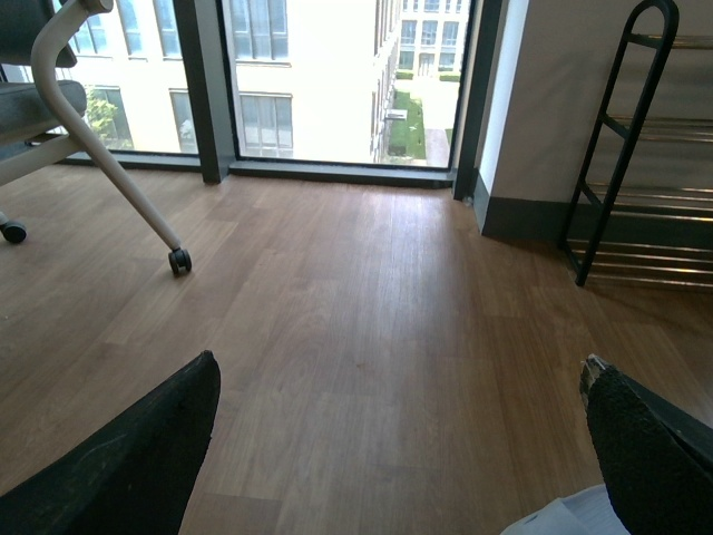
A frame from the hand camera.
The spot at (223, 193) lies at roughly 139.0 cm from the camera.
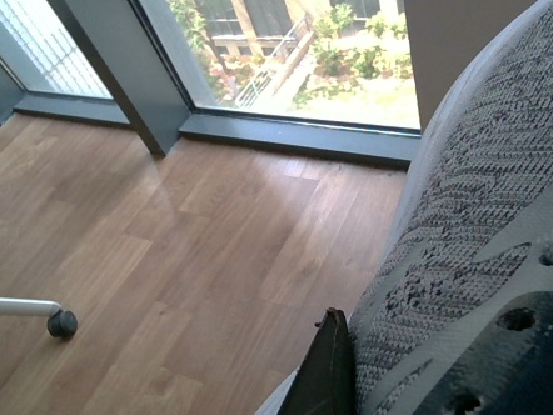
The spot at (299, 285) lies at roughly 100.4 cm from the camera.
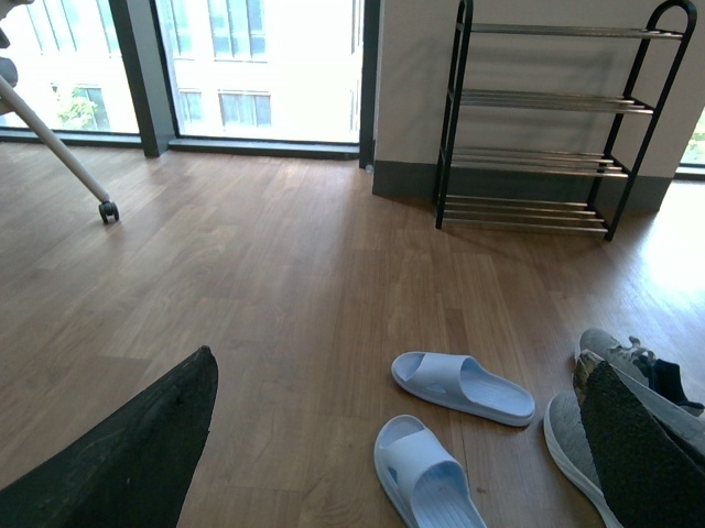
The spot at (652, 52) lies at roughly 111.6 cm from the camera.
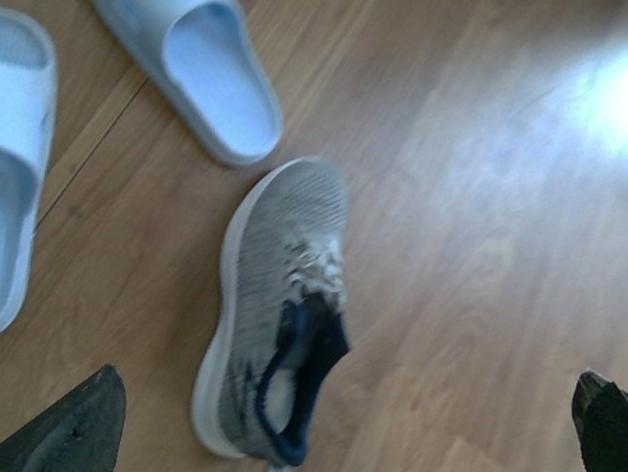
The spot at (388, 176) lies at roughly 57.5 cm from the camera.
